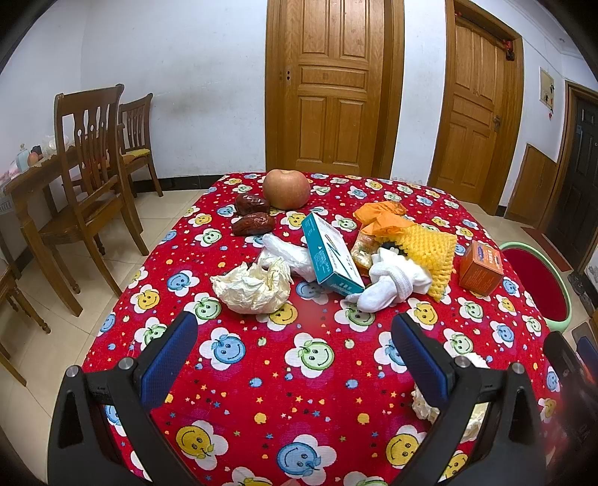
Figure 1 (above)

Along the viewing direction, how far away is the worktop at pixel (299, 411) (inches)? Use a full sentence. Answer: Looking through the camera, the worktop at pixel (299, 411) is about 5.2 inches away.
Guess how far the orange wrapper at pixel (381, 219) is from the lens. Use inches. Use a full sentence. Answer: The orange wrapper at pixel (381, 219) sits 8.9 inches from the camera.
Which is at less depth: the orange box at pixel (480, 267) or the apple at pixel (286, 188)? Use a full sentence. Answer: In the depth comparison of the orange box at pixel (480, 267) and the apple at pixel (286, 188), the closer one is the orange box.
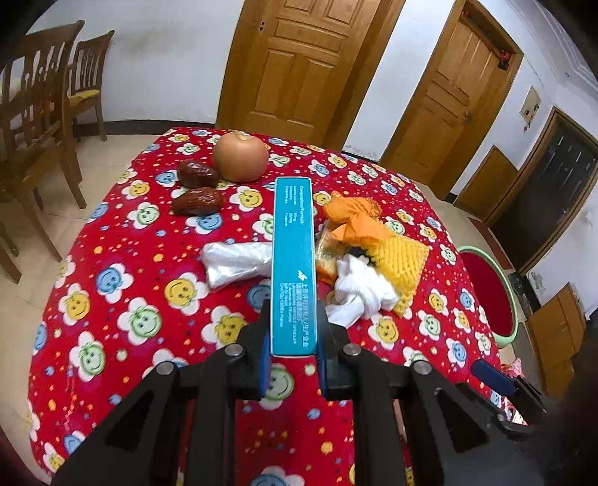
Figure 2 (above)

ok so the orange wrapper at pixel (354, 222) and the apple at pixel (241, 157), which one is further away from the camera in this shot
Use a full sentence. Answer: For the orange wrapper at pixel (354, 222) versus the apple at pixel (241, 157), the deeper object is the apple.
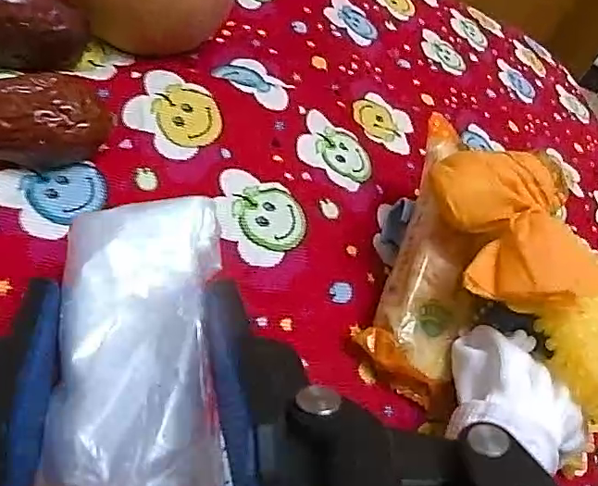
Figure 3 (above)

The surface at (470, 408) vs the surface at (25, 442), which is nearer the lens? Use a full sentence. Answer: Weighing the surface at (470, 408) against the surface at (25, 442) for camera distance, the nearer is the surface at (25, 442).
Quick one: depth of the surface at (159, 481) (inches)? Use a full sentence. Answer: Seen from the camera, the surface at (159, 481) lies at a depth of 3.7 inches.
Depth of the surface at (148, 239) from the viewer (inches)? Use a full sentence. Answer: The surface at (148, 239) is at a depth of 4.7 inches.
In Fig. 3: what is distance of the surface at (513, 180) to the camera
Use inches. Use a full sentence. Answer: The depth of the surface at (513, 180) is 7.1 inches.
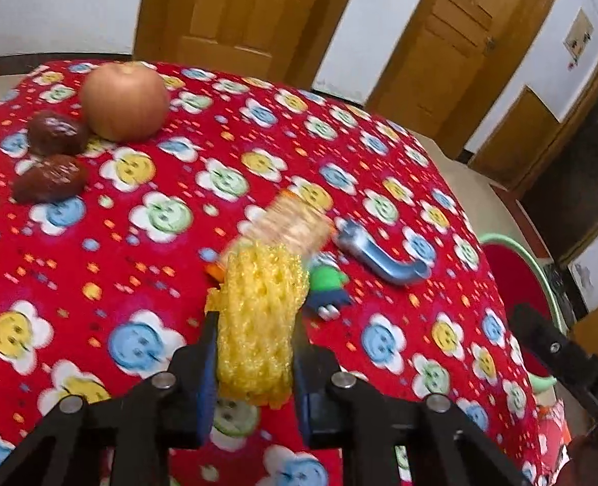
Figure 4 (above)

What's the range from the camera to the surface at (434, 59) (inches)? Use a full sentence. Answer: In camera coordinates, the surface at (434, 59) has a depth of 67.2 inches.
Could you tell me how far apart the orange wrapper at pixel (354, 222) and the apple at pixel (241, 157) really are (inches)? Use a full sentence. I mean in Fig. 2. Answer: From the orange wrapper at pixel (354, 222) to the apple at pixel (241, 157) it is 6.3 inches.
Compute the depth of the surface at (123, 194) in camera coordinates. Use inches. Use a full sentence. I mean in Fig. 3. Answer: The z-distance from the camera to the surface at (123, 194) is 7.2 inches.
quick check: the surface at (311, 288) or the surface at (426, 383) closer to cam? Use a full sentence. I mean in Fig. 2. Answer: Of the surface at (311, 288) and the surface at (426, 383), the lower depth value goes to the surface at (426, 383).
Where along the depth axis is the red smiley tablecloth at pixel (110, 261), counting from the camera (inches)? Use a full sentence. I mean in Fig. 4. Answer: In camera coordinates, the red smiley tablecloth at pixel (110, 261) has a depth of 6.1 inches.
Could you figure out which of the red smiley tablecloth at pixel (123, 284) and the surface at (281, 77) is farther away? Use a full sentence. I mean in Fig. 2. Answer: Of the pair the red smiley tablecloth at pixel (123, 284) and the surface at (281, 77), the one farther out is the surface at (281, 77).
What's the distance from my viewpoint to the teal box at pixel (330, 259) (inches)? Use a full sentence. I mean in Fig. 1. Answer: The distance from the camera to the teal box at pixel (330, 259) is 7.8 inches.
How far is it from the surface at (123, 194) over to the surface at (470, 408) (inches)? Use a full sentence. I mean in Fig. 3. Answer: The surface at (470, 408) lies at a distance from the surface at (123, 194) of about 5.2 inches.
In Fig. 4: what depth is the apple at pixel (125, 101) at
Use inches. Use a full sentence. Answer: From where the picture was taken, the apple at pixel (125, 101) is about 7.4 inches away.
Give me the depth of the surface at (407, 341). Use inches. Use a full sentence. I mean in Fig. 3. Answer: The surface at (407, 341) has a depth from the camera of 7.2 inches.
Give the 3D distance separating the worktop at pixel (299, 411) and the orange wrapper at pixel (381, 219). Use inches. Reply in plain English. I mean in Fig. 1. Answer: Straight-line distance, the worktop at pixel (299, 411) to the orange wrapper at pixel (381, 219): 7.6 inches.
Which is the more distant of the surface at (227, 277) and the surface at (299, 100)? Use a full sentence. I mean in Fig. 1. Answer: From the camera's viewpoint, the farther of the surface at (227, 277) and the surface at (299, 100) is the surface at (299, 100).
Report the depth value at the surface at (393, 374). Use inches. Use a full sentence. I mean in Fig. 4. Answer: The surface at (393, 374) lies at roughly 7.2 inches from the camera.
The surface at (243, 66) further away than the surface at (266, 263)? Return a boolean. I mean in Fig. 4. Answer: True
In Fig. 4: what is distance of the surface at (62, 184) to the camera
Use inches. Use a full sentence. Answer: The distance between the lens and the surface at (62, 184) is 6.0 inches.
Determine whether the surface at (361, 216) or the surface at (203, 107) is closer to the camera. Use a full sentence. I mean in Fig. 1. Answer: Of the surface at (361, 216) and the surface at (203, 107), the lower depth value goes to the surface at (361, 216).
